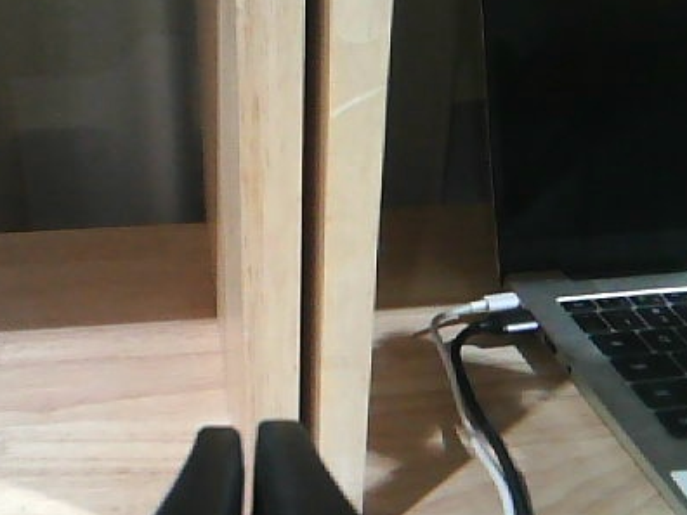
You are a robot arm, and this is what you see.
| 3D dist the spot at pixel (606, 165) to the spot at pixel (311, 23) | 29.2 centimeters. |
| proximity winner the spot at pixel (129, 356) vs the spot at pixel (85, 437) | The spot at pixel (85, 437). |
| deeper object, the spot at pixel (325, 338) vs the spot at pixel (606, 165) | The spot at pixel (606, 165). |
| range offset the spot at pixel (476, 397) behind the spot at pixel (311, 23) | 16.8 centimeters. |
| the spot at pixel (627, 163) z distance from camera | 48.2 centimeters. |
